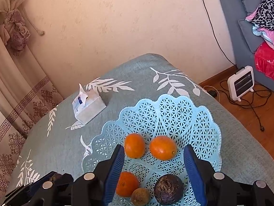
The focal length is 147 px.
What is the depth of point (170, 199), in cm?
15.0
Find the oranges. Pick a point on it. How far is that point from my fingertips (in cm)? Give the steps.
Where the fingertips would meet: pixel (153, 151), depth ≈ 12.9 cm
Oranges: pixel (162, 147), depth ≈ 20.1 cm
Forward = object depth - fingertip depth = 20.1 - 12.9 = 7.2 cm
Right of the fingertips ≈ 1.3 cm
Down from the fingertips ≈ 1.4 cm
Straight-line distance = sqrt(forward^2 + right^2 + down^2) = sqrt(7.2^2 + 1.3^2 + 1.4^2) = 7.4 cm
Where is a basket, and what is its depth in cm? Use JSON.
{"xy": [173, 108], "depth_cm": 23.7}
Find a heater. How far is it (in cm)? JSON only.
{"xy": [241, 83], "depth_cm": 106.8}
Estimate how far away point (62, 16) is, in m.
0.81
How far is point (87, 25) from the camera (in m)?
0.91
